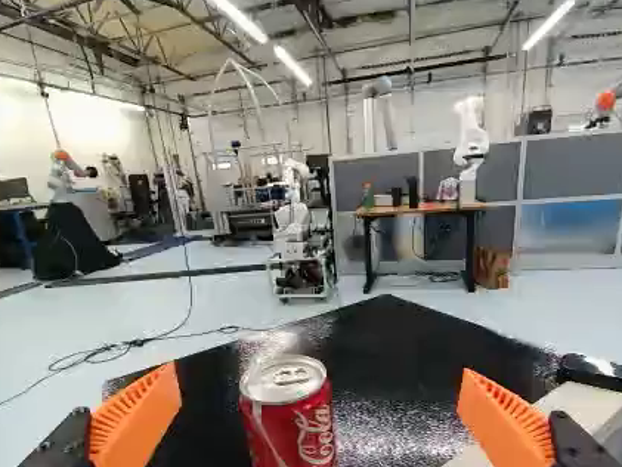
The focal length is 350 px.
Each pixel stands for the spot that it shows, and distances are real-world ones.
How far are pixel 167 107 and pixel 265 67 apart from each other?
2.308 meters

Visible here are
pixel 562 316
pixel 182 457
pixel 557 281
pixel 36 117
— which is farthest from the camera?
pixel 36 117

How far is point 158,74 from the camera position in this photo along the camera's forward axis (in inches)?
334.16

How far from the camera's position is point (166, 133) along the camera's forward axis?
8367mm

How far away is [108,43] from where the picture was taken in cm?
777.7

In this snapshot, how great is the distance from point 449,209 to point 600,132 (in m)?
1.499

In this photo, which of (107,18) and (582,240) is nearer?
(582,240)

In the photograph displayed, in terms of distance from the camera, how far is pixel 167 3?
20.913 feet

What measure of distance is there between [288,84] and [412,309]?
837.2 cm

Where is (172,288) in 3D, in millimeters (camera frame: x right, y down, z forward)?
(-1497, 612, 3837)

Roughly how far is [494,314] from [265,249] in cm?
375.4

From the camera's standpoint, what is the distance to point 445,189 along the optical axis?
3273 mm

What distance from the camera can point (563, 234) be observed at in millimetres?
3241

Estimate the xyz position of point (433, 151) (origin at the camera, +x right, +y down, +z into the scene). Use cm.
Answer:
(113.5, -73.2, 339.8)

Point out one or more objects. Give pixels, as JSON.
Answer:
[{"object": "red cylindrical metal can", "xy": [293, 452]}]

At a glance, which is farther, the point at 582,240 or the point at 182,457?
the point at 582,240

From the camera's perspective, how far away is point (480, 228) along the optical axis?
341.7 cm

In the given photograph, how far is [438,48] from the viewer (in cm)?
787.0
